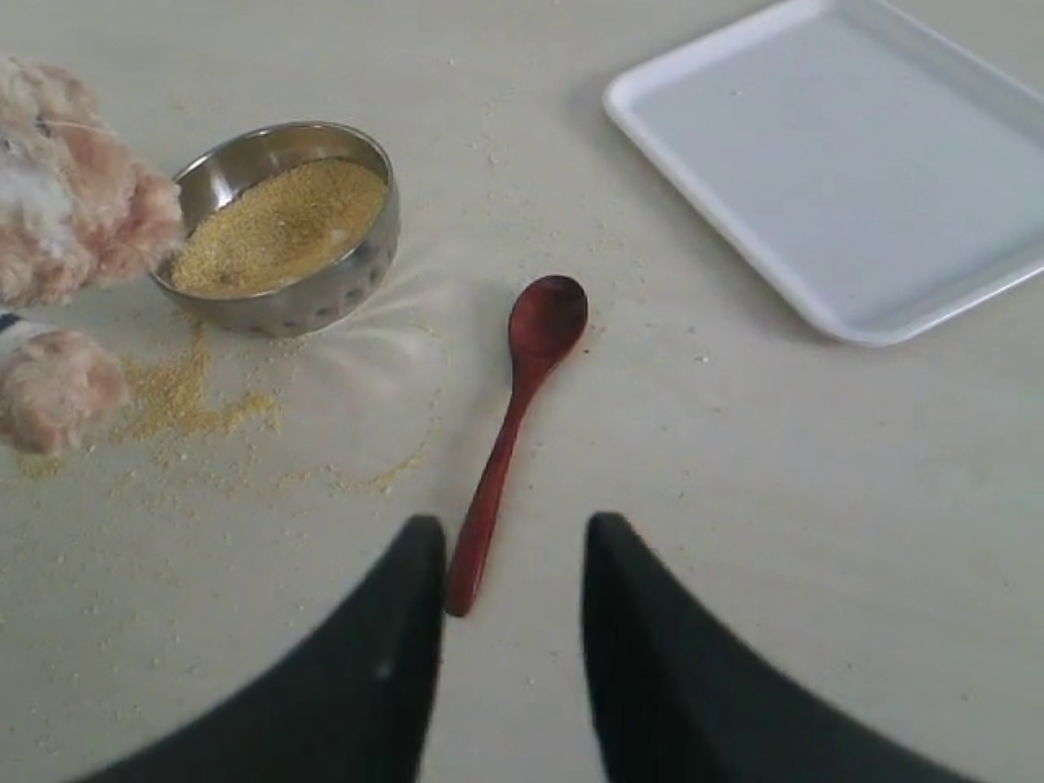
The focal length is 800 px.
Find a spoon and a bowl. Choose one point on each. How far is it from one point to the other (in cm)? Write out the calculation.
Spoon: at (548, 314), depth ≈ 41.5 cm
Bowl: at (317, 300), depth ≈ 39.8 cm
Difference in the image plane ≈ 11.5 cm
Depth difference = 41.5 - 39.8 = 1.7 cm
Straight-line distance = √(difference in the image plane² + depth difference²) = √(11.5² + 1.7²) = 11.6 cm
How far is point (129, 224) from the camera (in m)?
0.358
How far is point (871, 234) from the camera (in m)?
0.423
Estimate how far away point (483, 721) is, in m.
0.314
